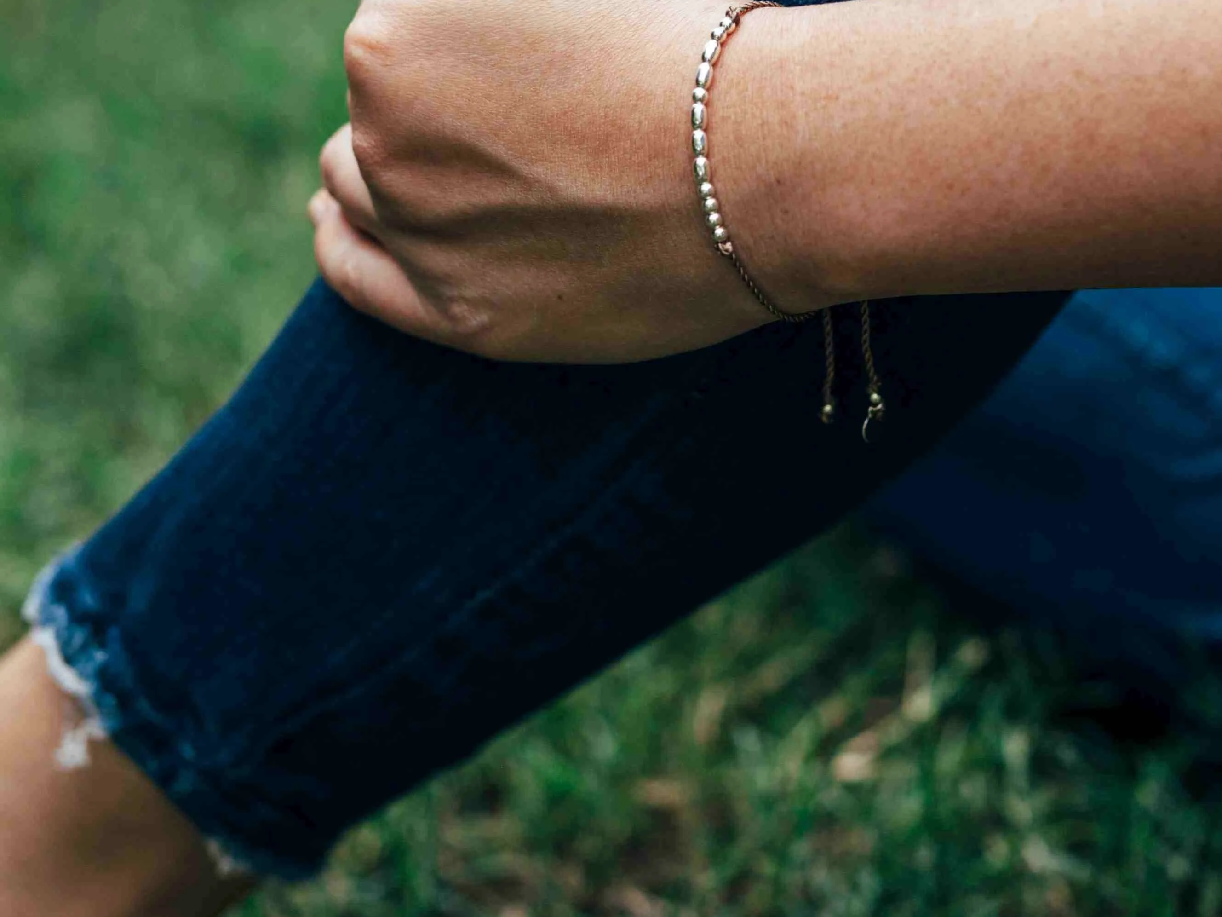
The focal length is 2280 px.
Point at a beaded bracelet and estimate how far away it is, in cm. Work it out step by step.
Position in the image: (723, 229)
Opposite edges: (710, 32), (863, 439)
Span in pixels = √((863 - 710)² + (439 - 32)²) = 435 px
True span ≈ 7.4 cm
Depth = focal length × true span / span in pixels = 2280 × 7.4 / 435 = 38.8 cm
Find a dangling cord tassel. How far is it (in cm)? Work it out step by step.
Position in the image: (871, 377)
Opposite edges: (865, 301), (869, 443)
Span in pixels = √((869 - 865)² + (443 - 301)²) = 142 px
True span ≈ 2.6 cm
Depth = focal length × true span / span in pixels = 2280 × 2.6 / 142 = 41.7 cm
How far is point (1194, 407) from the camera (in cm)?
57.9
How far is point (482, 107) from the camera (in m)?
0.398
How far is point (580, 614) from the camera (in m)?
0.436
